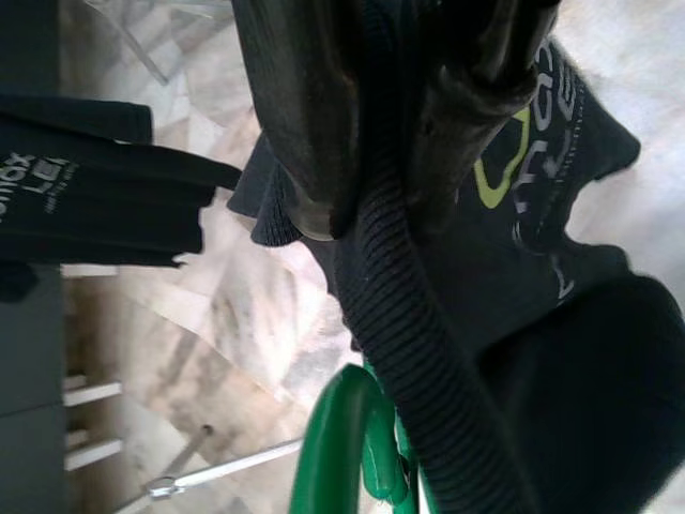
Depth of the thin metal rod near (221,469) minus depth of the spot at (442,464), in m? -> By about 0.751 m.
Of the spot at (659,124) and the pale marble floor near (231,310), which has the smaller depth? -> Closer: the spot at (659,124)
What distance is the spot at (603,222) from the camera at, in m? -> Approximately 0.651 m.
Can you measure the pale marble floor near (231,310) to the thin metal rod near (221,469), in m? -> Around 0.399 m.
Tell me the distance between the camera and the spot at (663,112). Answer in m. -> 0.610 m.
